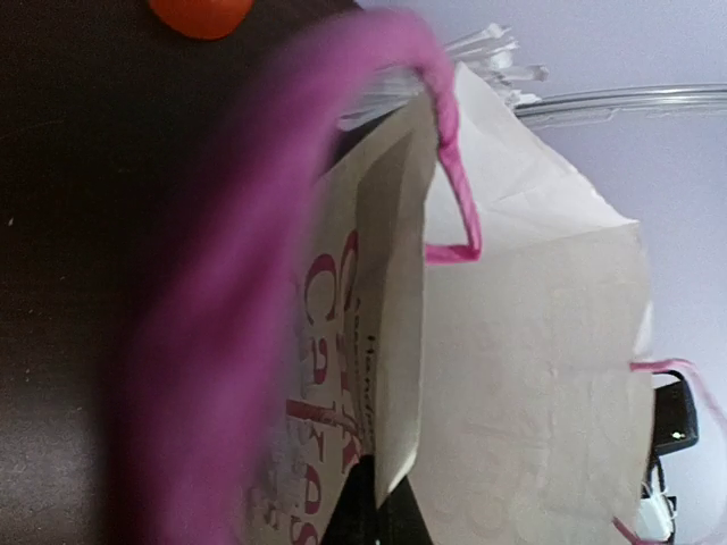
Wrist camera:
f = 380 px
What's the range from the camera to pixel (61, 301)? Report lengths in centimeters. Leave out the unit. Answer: 19.2
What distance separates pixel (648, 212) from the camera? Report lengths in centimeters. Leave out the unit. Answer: 62.2
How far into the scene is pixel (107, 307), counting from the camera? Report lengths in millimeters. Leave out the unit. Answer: 221
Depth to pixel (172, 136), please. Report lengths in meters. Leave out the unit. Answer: 0.261
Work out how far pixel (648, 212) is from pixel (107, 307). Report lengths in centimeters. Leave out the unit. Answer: 85.1
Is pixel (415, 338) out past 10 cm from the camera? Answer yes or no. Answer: No
